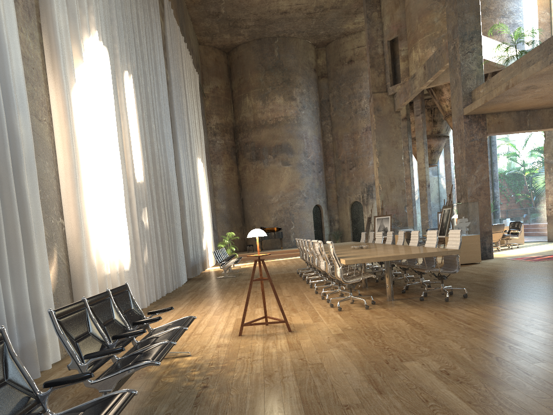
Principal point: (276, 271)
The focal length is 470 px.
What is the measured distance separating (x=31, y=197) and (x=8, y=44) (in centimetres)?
141

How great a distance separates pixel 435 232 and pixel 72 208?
559 cm

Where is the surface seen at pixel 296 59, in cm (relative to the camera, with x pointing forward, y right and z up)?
(2558, 106, 1142)

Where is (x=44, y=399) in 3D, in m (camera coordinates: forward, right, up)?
(2.60, -1.27, -0.70)

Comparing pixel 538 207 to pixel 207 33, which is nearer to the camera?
pixel 207 33

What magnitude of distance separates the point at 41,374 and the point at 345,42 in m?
25.8

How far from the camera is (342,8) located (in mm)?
22652

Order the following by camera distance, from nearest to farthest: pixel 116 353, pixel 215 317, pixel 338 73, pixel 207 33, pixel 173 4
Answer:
pixel 116 353 → pixel 215 317 → pixel 173 4 → pixel 207 33 → pixel 338 73

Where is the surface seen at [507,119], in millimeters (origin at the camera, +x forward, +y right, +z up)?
(12552, 6120, 4018)

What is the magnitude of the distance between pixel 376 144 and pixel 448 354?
16.5 m

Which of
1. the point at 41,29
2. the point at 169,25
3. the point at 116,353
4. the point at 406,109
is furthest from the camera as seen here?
the point at 406,109

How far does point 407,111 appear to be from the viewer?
66.6 feet

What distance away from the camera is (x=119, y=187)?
25.3ft

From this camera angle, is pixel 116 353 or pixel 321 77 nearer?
pixel 116 353

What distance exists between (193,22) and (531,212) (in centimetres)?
2585

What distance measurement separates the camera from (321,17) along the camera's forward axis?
23.4 m

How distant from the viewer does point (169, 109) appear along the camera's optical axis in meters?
13.3

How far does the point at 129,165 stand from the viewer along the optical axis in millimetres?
8356

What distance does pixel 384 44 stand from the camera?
19089 millimetres

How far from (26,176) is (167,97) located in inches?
361

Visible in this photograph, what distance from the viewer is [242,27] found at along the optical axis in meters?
23.7

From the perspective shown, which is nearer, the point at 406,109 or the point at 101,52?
the point at 101,52

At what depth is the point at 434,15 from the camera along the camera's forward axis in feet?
51.6
